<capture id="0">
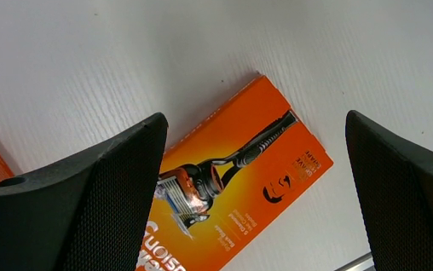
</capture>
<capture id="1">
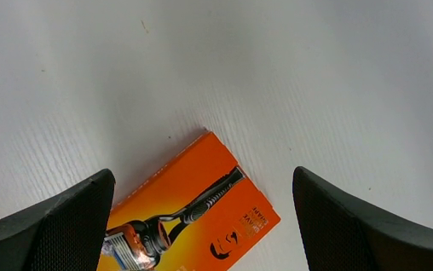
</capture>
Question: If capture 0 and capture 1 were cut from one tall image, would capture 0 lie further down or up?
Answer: Down.

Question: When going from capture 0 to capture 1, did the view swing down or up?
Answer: Up.

